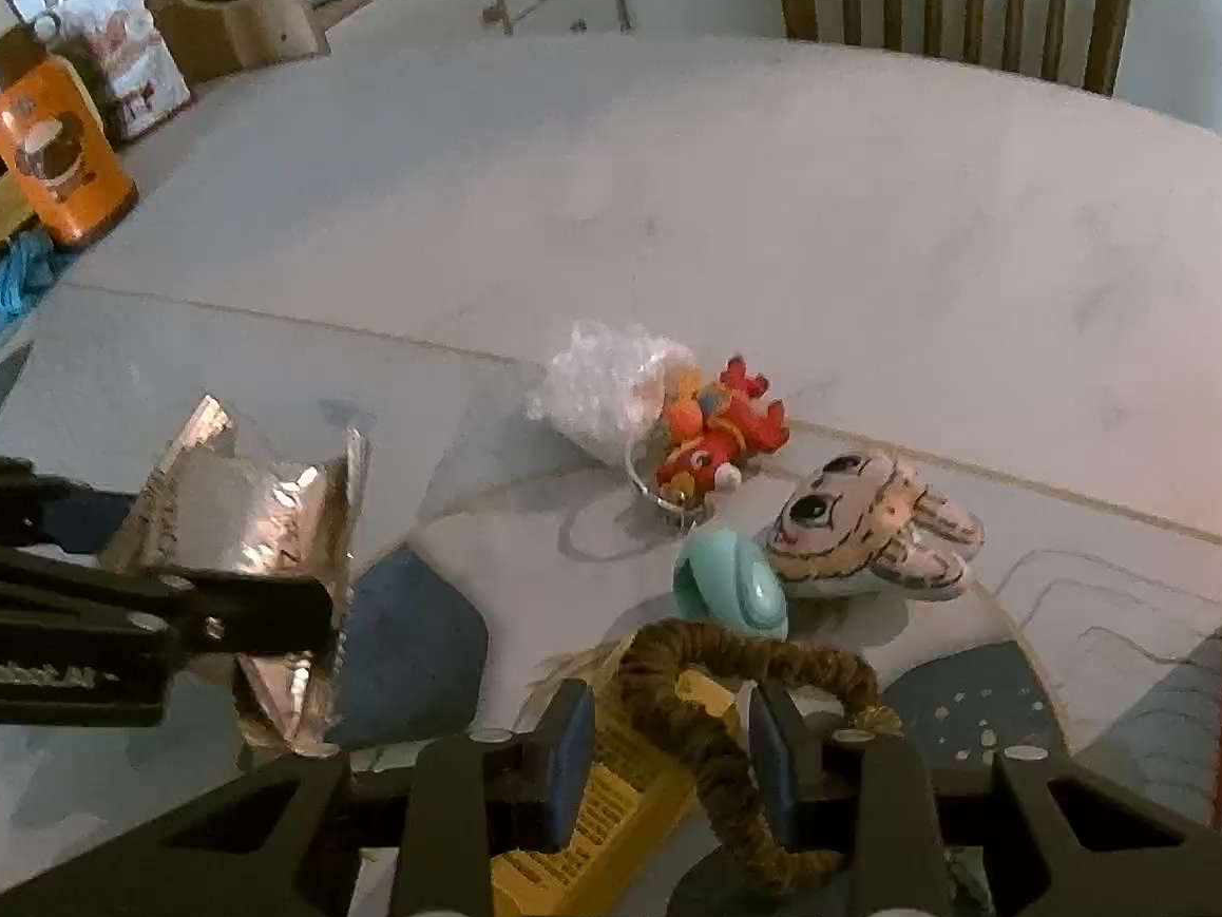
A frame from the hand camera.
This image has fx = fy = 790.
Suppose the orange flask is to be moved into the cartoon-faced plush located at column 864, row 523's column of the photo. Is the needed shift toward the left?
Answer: No.
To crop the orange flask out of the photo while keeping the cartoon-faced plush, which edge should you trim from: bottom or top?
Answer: Top.
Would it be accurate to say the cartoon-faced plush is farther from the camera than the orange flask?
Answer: No.
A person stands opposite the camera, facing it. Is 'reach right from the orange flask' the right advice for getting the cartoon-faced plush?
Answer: No.
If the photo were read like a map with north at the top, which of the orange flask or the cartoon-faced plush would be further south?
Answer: The cartoon-faced plush.
